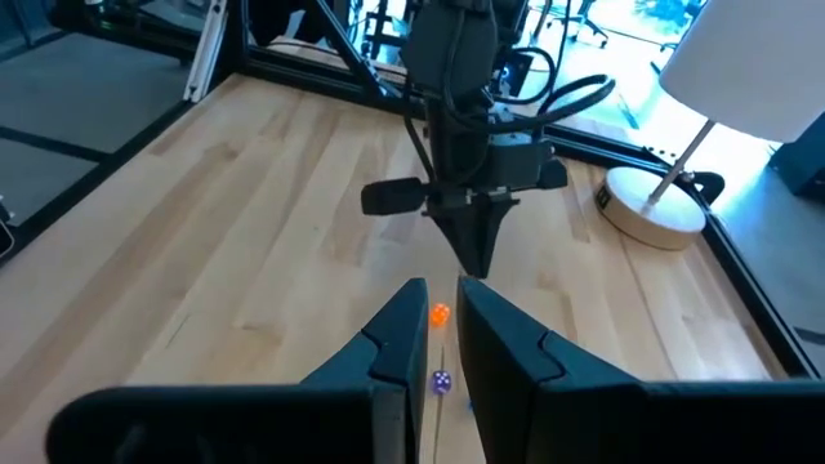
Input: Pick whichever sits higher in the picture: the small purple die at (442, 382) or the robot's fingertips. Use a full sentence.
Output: The robot's fingertips are higher in the picture.
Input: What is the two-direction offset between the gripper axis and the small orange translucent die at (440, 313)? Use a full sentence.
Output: The sideways and vertical offset from the gripper's axis to the small orange translucent die at (440, 313) is 0.6 in right and 5.9 in down.
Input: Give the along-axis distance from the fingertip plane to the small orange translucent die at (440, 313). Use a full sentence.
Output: Depth-wise, along the approach, the small orange translucent die at (440, 313) lies in front of the fingers by 9.3 in.
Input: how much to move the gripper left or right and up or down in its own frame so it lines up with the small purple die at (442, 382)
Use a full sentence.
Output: The alignment correction needed for the small purple die at (442, 382) in the tool frame is 0.6 in right and 6.9 in down.
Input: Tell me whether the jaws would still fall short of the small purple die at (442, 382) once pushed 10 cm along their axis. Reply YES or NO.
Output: YES.
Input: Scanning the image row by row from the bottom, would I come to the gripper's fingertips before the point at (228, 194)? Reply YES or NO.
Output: YES.
